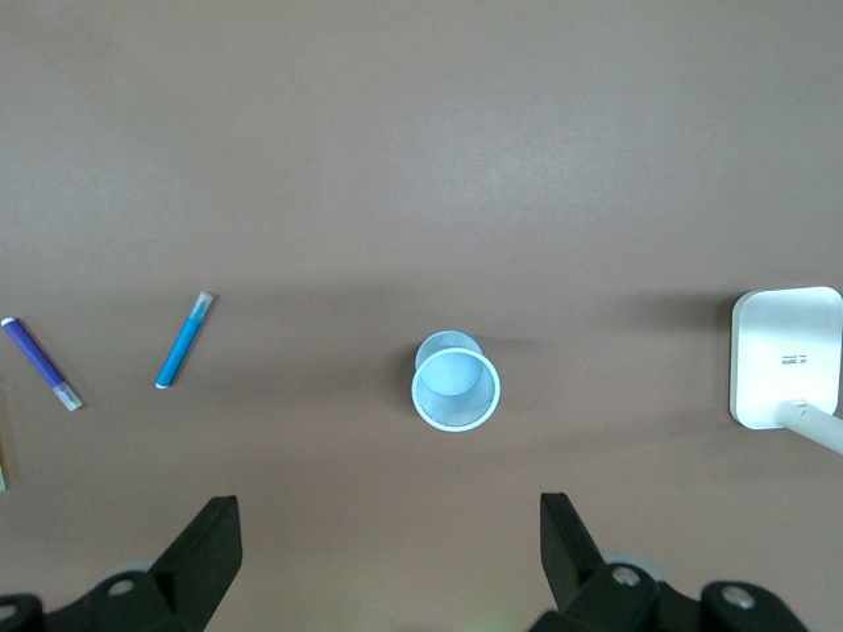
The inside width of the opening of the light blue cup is 8.2 cm.
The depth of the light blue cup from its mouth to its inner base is 9.0 cm.
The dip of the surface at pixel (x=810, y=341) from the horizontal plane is 1°.
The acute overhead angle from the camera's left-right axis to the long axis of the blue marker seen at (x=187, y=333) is 60°.
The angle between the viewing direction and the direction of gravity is 11°.
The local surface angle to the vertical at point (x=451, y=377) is 85°.
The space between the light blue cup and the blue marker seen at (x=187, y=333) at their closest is 24.9 cm.
